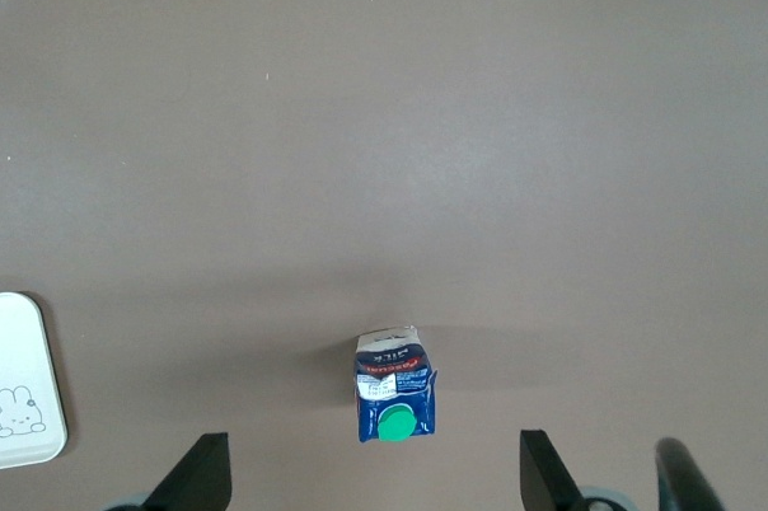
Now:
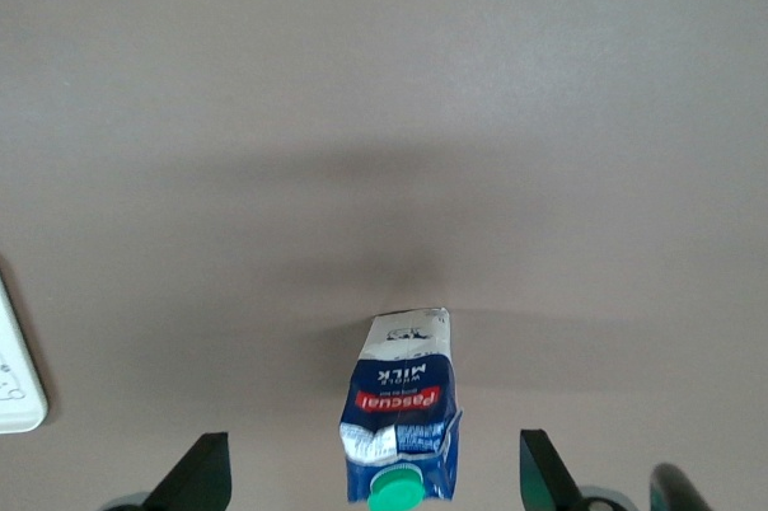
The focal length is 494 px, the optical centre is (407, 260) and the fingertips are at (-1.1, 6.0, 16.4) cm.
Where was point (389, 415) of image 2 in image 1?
[388, 371]
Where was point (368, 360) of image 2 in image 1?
[364, 352]
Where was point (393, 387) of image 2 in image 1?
[386, 362]
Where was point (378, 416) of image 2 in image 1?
[380, 374]
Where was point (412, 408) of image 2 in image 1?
[402, 369]
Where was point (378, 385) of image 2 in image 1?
[375, 362]
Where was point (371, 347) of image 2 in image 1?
[364, 346]
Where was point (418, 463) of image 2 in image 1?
[411, 400]
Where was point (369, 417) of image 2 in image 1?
[374, 374]
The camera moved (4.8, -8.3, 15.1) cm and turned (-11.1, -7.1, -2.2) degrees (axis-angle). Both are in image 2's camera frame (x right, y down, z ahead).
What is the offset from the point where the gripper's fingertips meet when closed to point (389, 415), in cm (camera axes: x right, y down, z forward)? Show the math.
Same point in image 1: (388, 371)
Lens distortion: small
Without the rotation = (388, 371) rotated by (11.1, 7.1, 2.2) degrees = (447, 274)
Disparity in y = 274 - 415 = -141 px
Pixels from centre = 274 - 260 = 14 px
Depth = (focal length * move down - pixels from centre * move ahead) / disparity = (494 * (-8.3) - 14 * 15.1) / (-141) = (-4100.2 - 211.4) / (-141) = -4311.6 / (-141) = 30.6 cm
Right of the camera = (x - centre x) * depth / focal length = (389 - 407) * 30.6 / 494 = -1.1 cm
Down from the camera = (y - centre y) * depth / focal length = (415 - 260) * 30.6 / 494 = 9.6 cm
Offset = (right, down, depth) - fingertips = (-1.1, 9.6, 30.6) - (-1.1, 6.0, 16.4) = (0.0, 3.6, 14.2) cm
Between the fingers? no
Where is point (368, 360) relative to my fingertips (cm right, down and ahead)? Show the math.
Same point in image 1: (364, 352)
Lens distortion: small
Without the rotation = (364, 352) rotated by (11.1, 7.1, 2.2) degrees = (424, 255)
Disparity in y = 255 - 360 = -105 px
Pixels from centre = 255 - 260 = -5 px
Depth = (focal length * move down - pixels from centre * move ahead) / disparity = (494 * (-8.3) - (-5) * 15.1) / (-105) = (-4100.2 - (-75.5)) / (-105) = -4024.7 / (-105) = 38.3 cm
Right of the camera = (x - centre x) * depth / focal length = (368 - 407) * 38.3 / 494 = -3.0 cm
Down from the camera = (y - centre y) * depth / focal length = (360 - 260) * 38.3 / 494 = 7.8 cm
Offset = (right, down, depth) - fingertips = (-3.0, 7.8, 38.3) - (-1.1, 6.0, 16.4) = (-1.9, 1.8, 21.9) cm
Between the fingers? no
